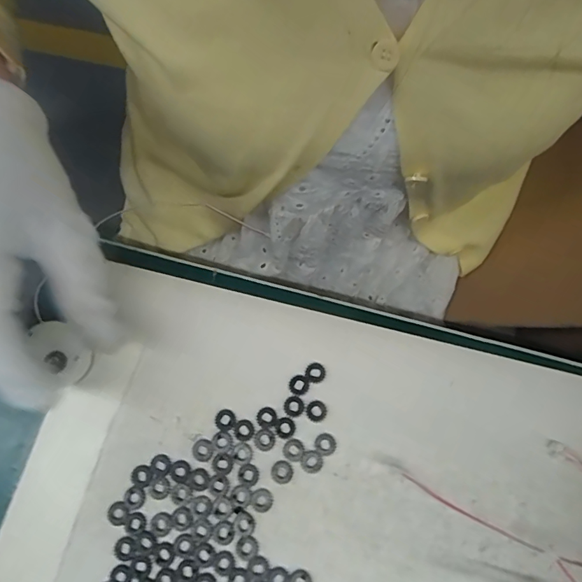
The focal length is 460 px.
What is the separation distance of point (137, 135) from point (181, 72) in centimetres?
18.1

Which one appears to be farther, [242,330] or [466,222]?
[466,222]

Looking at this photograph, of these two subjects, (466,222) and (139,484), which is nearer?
(139,484)

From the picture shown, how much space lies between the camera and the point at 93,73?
43.8cm

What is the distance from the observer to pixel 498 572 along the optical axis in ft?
0.683

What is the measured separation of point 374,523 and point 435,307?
21.2 cm

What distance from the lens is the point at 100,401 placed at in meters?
0.239

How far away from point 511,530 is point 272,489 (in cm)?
11.1

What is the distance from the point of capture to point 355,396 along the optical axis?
0.232m

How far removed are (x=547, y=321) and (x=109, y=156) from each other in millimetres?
421

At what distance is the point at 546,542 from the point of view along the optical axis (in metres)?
0.210

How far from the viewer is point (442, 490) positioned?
0.220 meters

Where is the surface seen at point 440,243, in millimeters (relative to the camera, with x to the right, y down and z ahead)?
(119, -38, 369)

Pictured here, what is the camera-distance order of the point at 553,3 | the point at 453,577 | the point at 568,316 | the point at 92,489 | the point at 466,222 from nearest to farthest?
the point at 553,3 < the point at 453,577 < the point at 92,489 < the point at 568,316 < the point at 466,222

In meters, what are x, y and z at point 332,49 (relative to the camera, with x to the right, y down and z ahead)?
(0.019, -0.108, 0.206)

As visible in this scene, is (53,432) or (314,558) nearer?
(314,558)

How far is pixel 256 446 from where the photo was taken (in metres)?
0.228

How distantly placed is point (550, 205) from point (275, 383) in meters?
0.260

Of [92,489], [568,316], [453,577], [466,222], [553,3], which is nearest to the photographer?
[553,3]

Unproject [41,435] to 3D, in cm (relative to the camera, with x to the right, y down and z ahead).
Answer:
(-12.8, 7.4, 23.7)

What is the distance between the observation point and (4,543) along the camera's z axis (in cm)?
22.5

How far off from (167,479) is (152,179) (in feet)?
0.806

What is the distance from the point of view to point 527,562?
0.689ft
